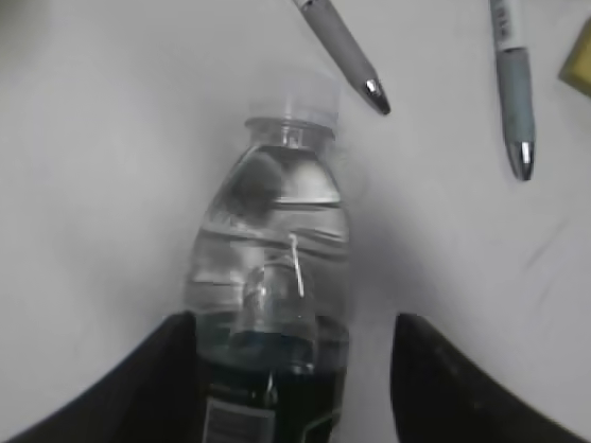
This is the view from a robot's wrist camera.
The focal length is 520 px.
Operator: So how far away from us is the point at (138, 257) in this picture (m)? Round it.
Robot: 0.20
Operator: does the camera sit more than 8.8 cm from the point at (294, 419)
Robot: Yes
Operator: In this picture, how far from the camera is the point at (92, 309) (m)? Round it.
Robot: 0.20
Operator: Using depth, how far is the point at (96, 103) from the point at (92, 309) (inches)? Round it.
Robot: 3
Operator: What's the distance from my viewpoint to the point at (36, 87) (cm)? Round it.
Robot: 20
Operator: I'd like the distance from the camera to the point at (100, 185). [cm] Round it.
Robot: 20
